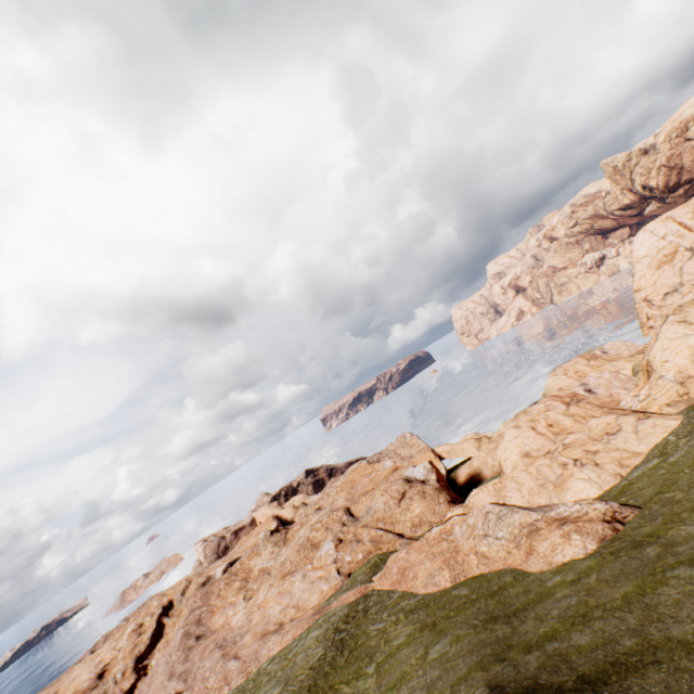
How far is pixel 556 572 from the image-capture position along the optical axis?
15516 mm

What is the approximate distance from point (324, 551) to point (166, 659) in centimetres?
2390

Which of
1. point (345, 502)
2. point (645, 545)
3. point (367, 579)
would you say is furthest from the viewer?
point (345, 502)

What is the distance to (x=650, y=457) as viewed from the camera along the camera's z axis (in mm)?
21484

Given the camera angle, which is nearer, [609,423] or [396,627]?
[396,627]

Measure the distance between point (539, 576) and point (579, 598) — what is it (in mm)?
3913

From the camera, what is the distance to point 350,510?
45.9 metres

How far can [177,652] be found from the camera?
3812 cm

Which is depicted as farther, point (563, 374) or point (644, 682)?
point (563, 374)

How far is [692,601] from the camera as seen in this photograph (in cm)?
941

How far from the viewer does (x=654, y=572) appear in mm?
11727

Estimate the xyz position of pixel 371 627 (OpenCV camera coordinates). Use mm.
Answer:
(1437, 16510, 20438)

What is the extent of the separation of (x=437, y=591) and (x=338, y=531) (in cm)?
2275

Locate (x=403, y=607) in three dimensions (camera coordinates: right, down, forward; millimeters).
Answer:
(3391, 15536, 20672)

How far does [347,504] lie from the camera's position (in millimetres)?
47562

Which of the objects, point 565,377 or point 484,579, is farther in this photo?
point 565,377

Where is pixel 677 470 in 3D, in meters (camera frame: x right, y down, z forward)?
(17.16, 6.40, 18.03)

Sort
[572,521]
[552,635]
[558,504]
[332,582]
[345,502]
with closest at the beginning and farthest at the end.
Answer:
[552,635], [572,521], [558,504], [332,582], [345,502]

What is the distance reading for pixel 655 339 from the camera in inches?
1185

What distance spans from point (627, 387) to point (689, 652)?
34932 millimetres

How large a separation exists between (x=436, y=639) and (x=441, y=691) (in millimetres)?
4076

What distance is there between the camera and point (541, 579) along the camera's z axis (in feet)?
51.0

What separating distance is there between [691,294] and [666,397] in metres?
52.2
